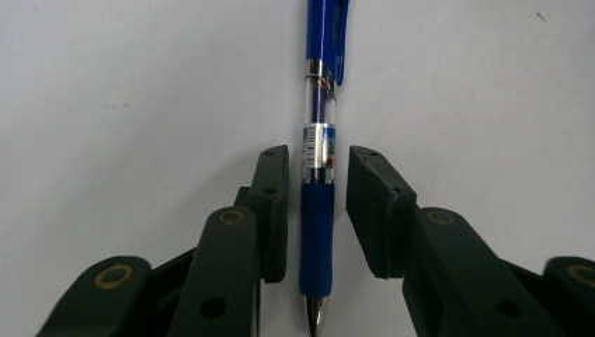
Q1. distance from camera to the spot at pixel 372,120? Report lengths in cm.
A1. 12.0 cm

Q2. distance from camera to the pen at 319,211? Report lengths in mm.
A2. 96 mm

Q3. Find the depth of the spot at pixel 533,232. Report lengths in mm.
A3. 128 mm

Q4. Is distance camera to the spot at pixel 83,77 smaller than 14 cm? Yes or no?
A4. Yes

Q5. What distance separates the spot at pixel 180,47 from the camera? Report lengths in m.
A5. 0.111 m

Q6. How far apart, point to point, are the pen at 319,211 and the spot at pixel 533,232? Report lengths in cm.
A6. 10.0 cm

